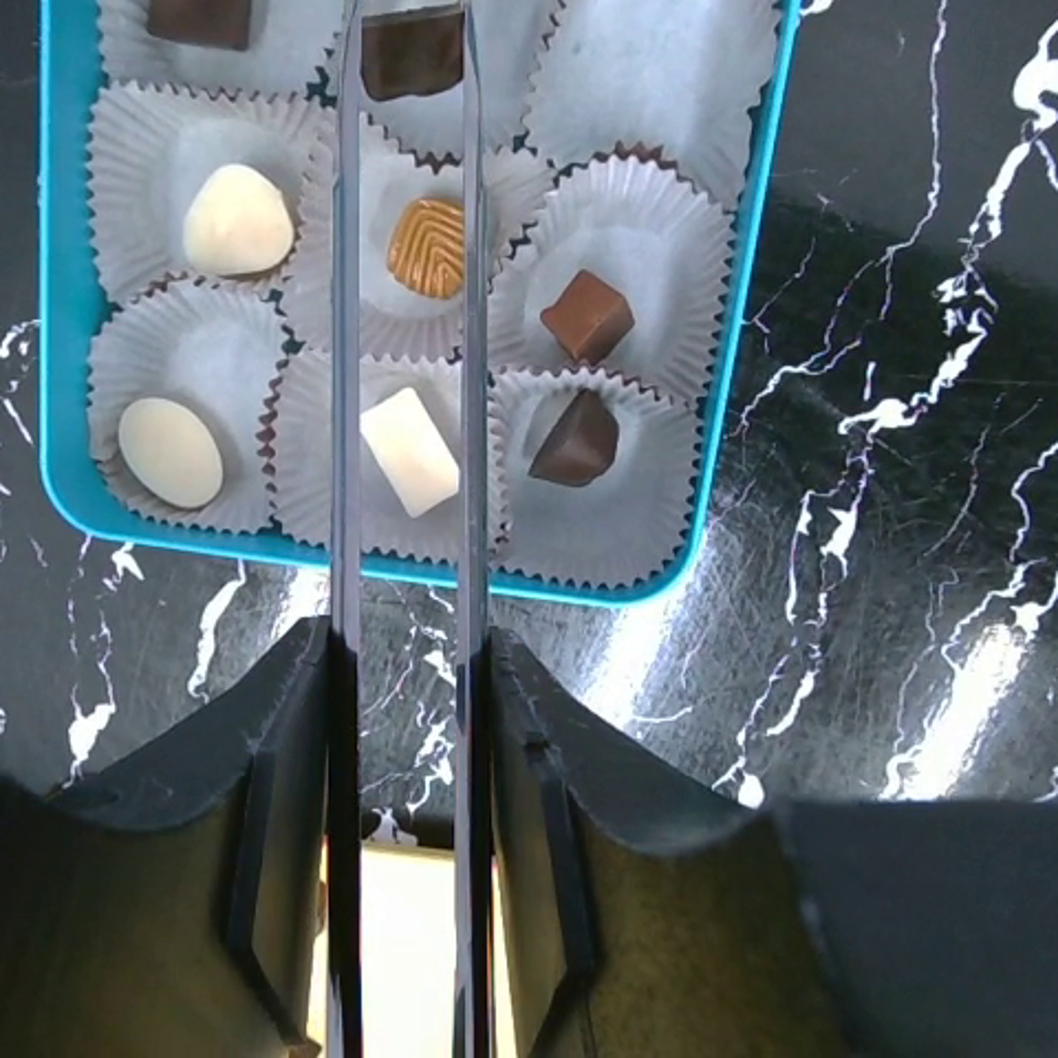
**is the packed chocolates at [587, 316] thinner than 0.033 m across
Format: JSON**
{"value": true}

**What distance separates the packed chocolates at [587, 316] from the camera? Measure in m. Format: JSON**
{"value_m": 0.235}

